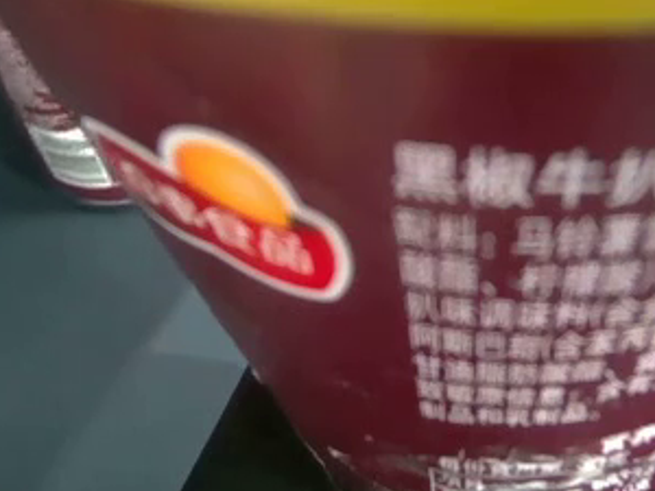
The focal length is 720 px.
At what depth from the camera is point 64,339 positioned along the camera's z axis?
0.28 m

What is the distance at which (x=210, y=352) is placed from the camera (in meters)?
0.28

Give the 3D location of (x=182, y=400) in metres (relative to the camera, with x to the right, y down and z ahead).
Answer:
(-0.051, 0.056, 0.267)

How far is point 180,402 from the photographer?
0.27 meters

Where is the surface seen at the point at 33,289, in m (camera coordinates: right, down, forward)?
(-0.110, 0.017, 0.291)

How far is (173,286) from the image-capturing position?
0.29 meters

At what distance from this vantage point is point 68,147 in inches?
11.48

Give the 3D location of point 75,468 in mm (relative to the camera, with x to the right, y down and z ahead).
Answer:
(-83, 75, 253)

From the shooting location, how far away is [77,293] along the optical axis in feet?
0.95

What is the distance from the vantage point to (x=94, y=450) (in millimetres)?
256

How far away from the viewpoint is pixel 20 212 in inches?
12.26

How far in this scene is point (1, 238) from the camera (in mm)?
304
